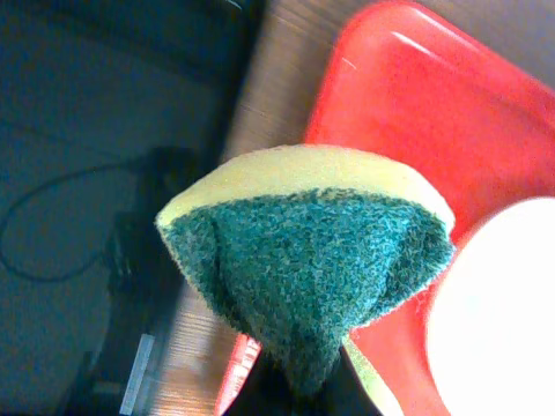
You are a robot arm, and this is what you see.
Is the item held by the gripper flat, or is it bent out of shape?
It is bent, pinched in at the bottom and fanned out at the top.
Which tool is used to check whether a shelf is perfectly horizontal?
A spirit level
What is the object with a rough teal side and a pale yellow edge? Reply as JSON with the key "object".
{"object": "sponge"}
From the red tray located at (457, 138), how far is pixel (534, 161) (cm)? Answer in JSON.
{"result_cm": 8.1}
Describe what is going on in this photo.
A gripper is holding a teal and yellow sponge above a wooden surface. A red tray with a round white object on it is to the right, and a dark, shiny object is to the left.
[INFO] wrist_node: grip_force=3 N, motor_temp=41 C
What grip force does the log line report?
The log line reports a grip force of 3 N.
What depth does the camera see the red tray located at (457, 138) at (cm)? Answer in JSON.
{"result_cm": 25.9}
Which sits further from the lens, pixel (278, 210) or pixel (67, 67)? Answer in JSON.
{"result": "pixel (67, 67)"}
